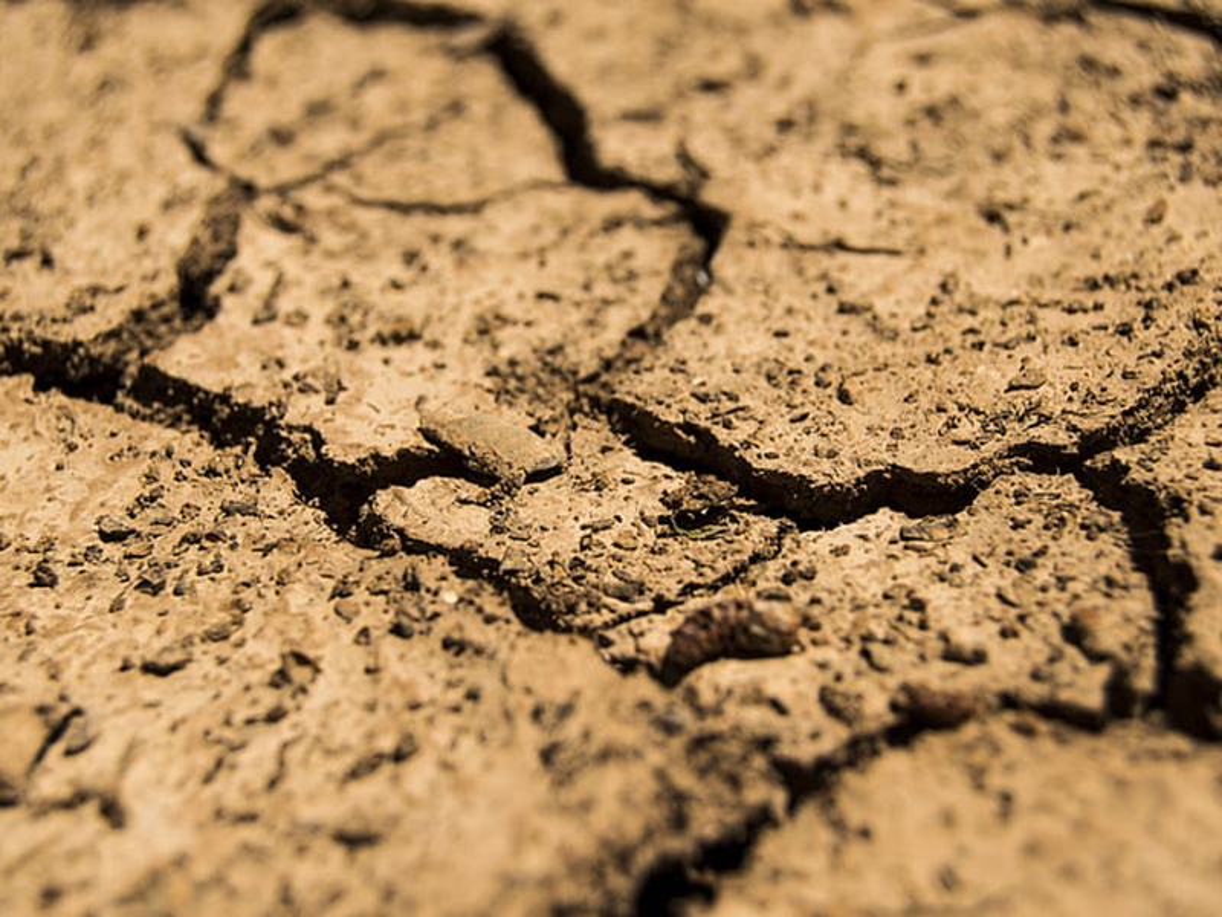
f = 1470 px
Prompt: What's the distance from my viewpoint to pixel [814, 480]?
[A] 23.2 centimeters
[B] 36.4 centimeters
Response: A

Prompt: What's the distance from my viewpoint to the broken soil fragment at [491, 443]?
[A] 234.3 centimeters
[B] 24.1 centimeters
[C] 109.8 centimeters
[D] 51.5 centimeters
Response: B

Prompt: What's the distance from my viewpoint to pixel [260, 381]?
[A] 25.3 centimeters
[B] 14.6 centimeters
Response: A

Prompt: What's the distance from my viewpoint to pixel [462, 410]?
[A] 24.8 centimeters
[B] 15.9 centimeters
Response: A

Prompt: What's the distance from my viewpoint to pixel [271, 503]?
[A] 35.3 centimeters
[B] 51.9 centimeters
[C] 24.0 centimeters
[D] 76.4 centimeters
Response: C

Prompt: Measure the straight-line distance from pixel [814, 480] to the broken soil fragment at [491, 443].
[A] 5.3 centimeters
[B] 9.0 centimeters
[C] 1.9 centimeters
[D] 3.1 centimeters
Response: A

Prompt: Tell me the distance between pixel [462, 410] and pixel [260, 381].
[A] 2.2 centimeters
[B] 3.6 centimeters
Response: B

